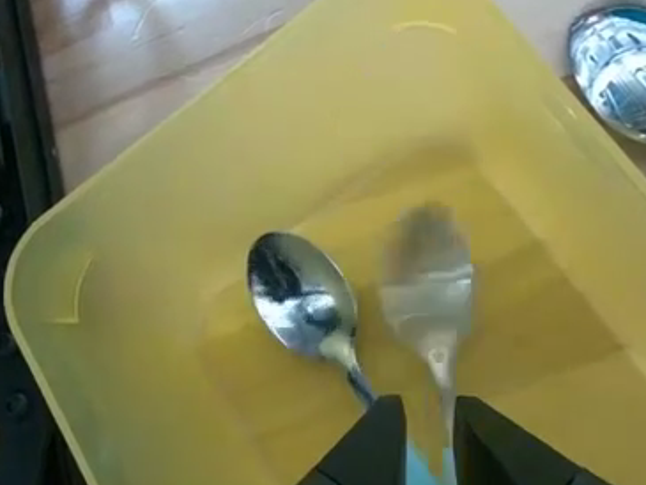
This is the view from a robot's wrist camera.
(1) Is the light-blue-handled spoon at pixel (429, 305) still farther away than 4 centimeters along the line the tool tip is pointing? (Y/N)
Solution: Y
